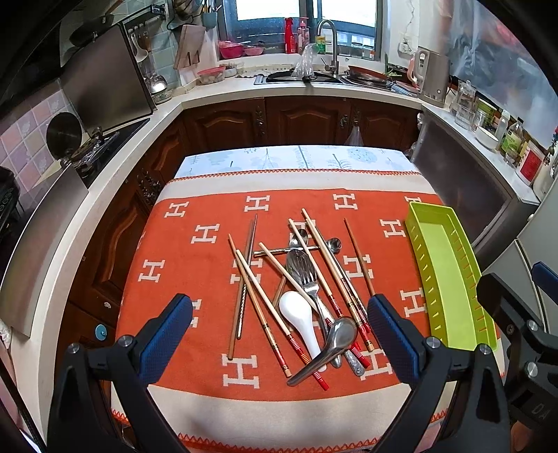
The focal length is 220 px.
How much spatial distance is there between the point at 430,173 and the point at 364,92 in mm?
460

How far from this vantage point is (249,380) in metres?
0.225

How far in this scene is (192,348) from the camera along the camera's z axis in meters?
0.251

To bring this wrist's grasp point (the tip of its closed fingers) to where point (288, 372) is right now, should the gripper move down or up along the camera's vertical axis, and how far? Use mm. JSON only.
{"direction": "down", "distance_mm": 134}

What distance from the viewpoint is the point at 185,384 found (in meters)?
0.217

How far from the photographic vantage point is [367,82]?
0.797 meters

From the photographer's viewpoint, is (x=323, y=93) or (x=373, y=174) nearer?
(x=373, y=174)

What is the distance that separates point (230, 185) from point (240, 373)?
0.374 meters

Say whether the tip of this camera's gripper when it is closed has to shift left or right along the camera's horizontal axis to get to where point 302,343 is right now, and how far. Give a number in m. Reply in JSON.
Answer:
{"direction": "right", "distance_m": 0.032}

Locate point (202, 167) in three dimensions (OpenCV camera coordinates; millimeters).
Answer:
(-199, -182, 524)

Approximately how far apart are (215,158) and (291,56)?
1.015 meters

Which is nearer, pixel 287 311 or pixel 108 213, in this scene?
pixel 287 311

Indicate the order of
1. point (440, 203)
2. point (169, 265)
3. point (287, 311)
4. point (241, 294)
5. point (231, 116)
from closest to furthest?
point (287, 311) → point (241, 294) → point (169, 265) → point (440, 203) → point (231, 116)

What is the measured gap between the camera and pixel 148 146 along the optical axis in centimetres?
51.4

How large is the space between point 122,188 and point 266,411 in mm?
557

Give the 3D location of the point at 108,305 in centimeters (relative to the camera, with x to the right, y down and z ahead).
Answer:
(-38.6, 15.6, 35.9)

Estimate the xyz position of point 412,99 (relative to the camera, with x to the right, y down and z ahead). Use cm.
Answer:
(62.6, -63.9, 69.9)

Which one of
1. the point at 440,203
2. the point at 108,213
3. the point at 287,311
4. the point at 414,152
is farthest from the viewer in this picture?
the point at 414,152

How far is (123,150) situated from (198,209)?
0.342 meters

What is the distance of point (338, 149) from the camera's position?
55.8 cm

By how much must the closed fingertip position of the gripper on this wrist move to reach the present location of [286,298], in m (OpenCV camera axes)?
(0.012, 0.049, 0.155)

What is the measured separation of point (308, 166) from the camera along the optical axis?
50.3 centimetres

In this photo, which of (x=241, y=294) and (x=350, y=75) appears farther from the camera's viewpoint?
(x=350, y=75)

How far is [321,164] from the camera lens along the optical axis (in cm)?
50.5

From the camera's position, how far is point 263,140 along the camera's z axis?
0.879 meters

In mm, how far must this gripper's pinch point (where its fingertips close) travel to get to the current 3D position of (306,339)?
156

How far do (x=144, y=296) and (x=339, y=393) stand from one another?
1.080ft
